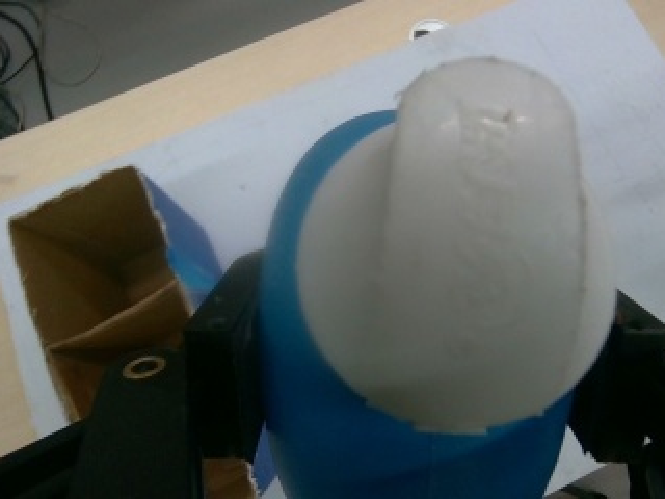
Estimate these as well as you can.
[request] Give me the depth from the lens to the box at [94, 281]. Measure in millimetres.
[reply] 424
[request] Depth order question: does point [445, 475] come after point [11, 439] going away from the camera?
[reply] no
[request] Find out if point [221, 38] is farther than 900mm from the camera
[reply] yes
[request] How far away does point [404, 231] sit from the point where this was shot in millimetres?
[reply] 57
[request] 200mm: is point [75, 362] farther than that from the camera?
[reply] yes
